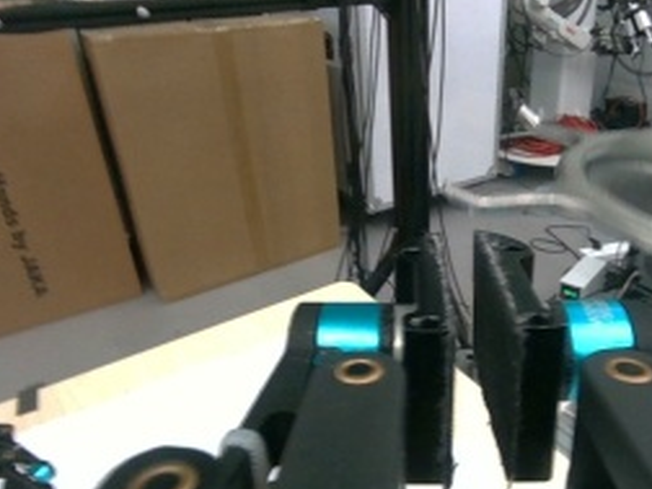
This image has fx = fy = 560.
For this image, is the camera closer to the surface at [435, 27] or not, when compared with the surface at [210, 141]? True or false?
True.
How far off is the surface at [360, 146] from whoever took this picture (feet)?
Somewhere near 4.7 feet.
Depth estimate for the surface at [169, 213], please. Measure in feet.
About 6.5 feet from the camera.
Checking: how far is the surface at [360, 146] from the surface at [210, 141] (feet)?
Around 2.4 feet, point to point.
